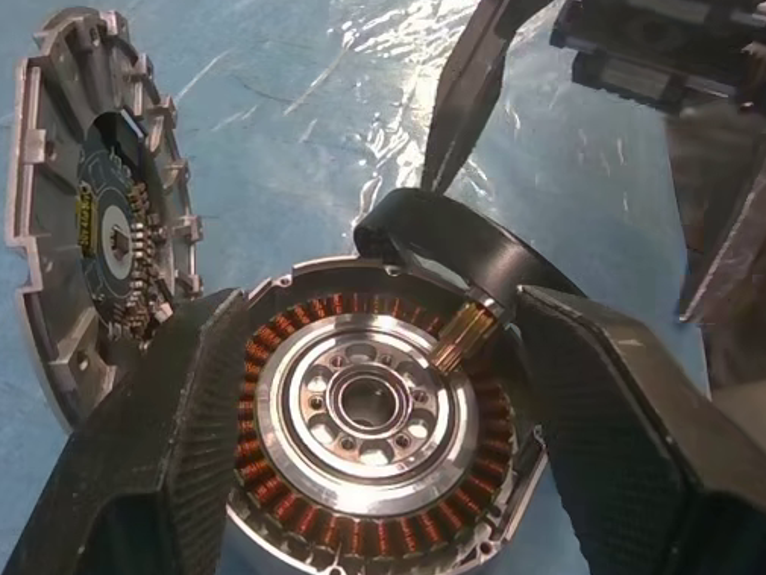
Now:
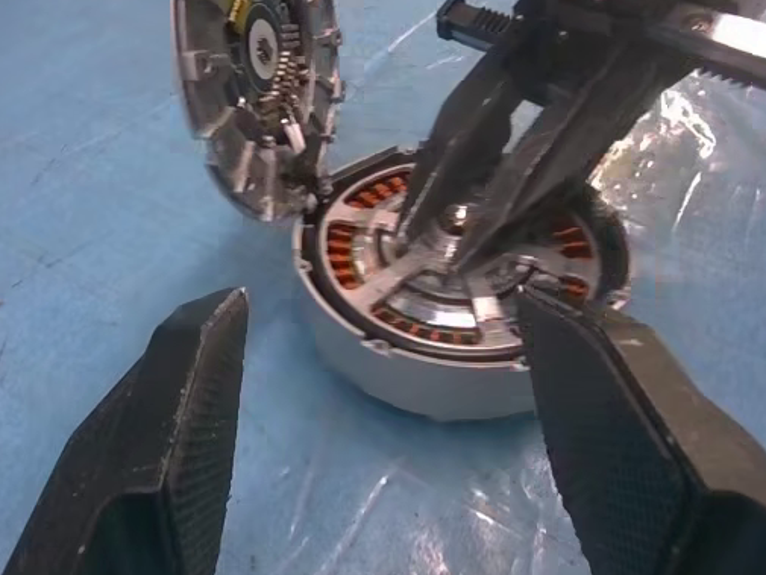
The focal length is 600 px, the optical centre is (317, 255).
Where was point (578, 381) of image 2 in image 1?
on the gripper
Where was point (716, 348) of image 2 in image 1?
hidden
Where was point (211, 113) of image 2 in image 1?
moved
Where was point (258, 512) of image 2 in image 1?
out of view
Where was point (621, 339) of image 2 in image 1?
on the gripper
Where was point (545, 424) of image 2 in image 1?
on the gripper
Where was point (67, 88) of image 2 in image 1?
out of view
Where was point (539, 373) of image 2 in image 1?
on the gripper
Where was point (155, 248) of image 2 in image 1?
out of view
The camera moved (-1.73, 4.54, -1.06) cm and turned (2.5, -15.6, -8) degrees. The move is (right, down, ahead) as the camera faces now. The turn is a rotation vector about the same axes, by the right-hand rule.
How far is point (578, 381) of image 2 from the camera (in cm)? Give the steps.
In image 1: it moves with the camera, so can't triangulate
Depth ≈ 8.1 cm
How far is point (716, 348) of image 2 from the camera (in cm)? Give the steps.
In image 1: hidden, so can't triangulate
Depth ≈ 17.2 cm
